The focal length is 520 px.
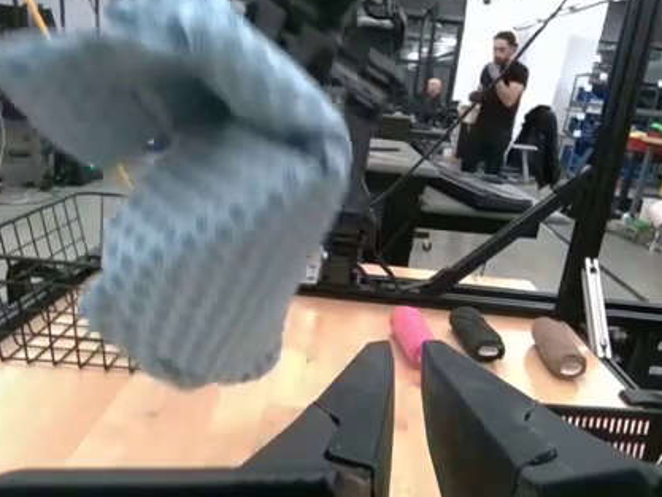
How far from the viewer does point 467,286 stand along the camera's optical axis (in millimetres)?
815

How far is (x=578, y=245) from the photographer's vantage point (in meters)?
0.74

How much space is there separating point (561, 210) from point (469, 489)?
76.3 centimetres

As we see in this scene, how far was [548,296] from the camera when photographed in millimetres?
813

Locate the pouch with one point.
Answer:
(200, 215)

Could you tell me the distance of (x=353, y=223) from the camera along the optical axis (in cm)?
73.5

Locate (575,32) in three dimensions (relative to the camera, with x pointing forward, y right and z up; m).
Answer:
(4.883, 2.366, 2.087)

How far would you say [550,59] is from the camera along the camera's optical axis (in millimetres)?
4977

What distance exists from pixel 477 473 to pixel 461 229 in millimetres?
1133

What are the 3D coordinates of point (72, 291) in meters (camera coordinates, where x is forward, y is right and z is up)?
(0.701, -0.343, -0.058)

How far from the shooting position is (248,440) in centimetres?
45.2

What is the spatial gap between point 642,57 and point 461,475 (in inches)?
29.78

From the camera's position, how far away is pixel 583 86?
5003mm

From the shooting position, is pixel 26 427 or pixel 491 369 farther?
pixel 491 369

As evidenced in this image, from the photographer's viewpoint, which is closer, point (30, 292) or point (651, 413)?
point (651, 413)

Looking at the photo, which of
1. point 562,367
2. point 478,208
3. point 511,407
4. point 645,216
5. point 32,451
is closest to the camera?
point 511,407

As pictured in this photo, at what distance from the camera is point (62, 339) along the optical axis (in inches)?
23.00

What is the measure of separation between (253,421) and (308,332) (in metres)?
0.19
